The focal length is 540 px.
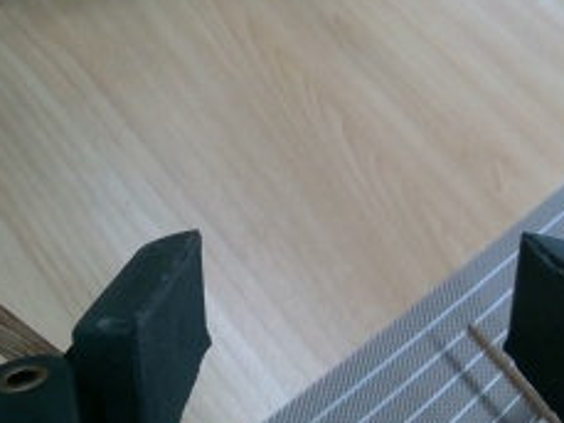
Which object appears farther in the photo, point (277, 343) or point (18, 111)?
point (18, 111)

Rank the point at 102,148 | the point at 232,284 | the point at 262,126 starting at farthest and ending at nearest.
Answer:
the point at 262,126, the point at 102,148, the point at 232,284

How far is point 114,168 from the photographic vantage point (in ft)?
0.884

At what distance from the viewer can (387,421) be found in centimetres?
22.5

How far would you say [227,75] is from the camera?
1.031 feet

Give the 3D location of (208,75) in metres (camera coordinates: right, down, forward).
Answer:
(-0.041, -0.077, 0.311)

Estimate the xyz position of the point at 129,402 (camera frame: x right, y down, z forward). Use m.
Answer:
(-0.020, 0.025, 0.069)

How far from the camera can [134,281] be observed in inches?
3.18

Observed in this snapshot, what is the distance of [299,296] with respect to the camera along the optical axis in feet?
0.820

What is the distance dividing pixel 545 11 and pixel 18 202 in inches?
15.26

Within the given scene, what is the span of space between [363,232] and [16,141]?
0.579 ft

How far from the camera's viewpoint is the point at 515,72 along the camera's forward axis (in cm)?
36.2

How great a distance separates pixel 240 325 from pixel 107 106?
137 millimetres

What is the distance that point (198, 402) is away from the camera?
0.716 ft

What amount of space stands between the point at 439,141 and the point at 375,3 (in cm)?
11.9

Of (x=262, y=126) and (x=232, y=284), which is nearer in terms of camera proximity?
(x=232, y=284)

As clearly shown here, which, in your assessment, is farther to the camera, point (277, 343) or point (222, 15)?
point (222, 15)

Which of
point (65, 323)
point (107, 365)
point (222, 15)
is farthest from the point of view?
point (222, 15)

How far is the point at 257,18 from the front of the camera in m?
0.343

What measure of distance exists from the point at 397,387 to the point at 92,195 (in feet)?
0.550

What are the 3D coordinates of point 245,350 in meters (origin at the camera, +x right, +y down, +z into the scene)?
(-0.016, 0.061, 0.233)

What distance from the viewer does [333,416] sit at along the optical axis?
0.223 meters

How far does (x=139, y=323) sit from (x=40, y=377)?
1.3cm
